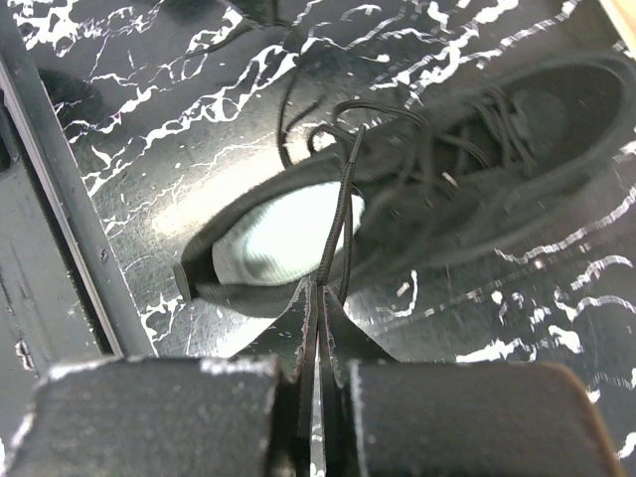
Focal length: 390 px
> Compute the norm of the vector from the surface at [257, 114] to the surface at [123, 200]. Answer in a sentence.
That's roughly 130 mm.
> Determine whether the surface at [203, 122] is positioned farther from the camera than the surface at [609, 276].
Yep
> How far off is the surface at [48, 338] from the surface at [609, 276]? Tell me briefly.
Looks like 432 mm.
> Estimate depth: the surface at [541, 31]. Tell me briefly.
Roughly 264 mm from the viewpoint.
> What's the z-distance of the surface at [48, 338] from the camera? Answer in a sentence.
I'd estimate 323 mm.
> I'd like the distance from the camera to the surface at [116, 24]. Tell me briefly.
Roughly 313 mm.
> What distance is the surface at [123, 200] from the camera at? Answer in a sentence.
It's about 314 mm away.
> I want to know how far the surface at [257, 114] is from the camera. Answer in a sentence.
It's 296 mm away.
